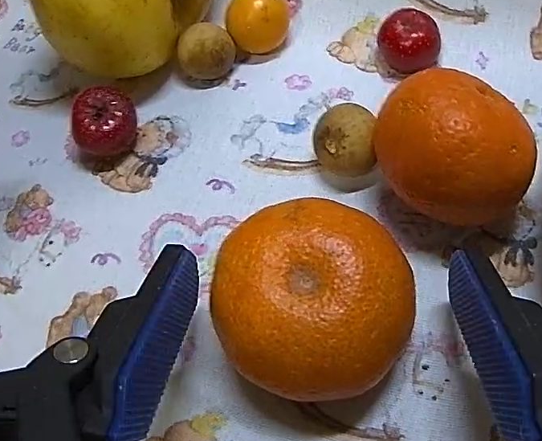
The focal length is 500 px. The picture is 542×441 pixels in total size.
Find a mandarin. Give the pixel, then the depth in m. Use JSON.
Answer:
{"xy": [313, 299], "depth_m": 0.105}

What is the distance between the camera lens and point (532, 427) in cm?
6.5

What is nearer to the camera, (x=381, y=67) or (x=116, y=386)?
(x=116, y=386)

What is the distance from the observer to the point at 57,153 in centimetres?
19.4

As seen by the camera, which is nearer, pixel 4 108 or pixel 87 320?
pixel 87 320

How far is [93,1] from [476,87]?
0.132 meters

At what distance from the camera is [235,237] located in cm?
11.7

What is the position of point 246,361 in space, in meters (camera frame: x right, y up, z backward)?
(-0.006, -0.032, -0.109)

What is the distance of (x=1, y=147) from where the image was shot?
0.202 meters

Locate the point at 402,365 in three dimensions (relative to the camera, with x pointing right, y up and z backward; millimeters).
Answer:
(35, -41, -130)

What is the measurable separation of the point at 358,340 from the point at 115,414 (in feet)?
0.172

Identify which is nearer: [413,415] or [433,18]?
[413,415]

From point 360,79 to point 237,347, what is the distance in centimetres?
12.5

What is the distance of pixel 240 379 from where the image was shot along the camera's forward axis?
5.35 inches

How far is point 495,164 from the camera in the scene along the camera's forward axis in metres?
0.119

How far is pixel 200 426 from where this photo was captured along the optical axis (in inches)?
5.13

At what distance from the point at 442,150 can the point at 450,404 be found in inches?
2.73

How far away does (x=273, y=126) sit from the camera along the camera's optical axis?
0.604 feet
